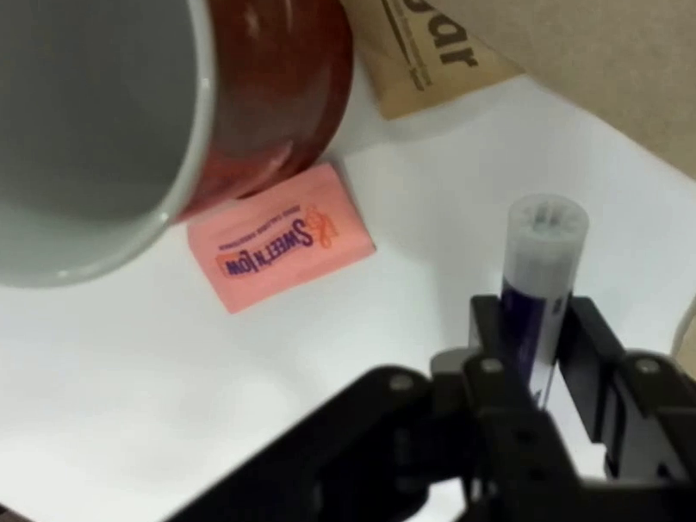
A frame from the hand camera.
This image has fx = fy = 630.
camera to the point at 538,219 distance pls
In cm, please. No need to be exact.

about 14 centimetres

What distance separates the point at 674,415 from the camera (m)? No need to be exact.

about 0.10 metres

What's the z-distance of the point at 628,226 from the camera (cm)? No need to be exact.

about 19 centimetres

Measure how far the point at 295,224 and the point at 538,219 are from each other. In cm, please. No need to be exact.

about 9 centimetres

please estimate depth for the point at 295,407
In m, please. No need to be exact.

about 0.24 metres

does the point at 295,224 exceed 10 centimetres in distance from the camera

yes

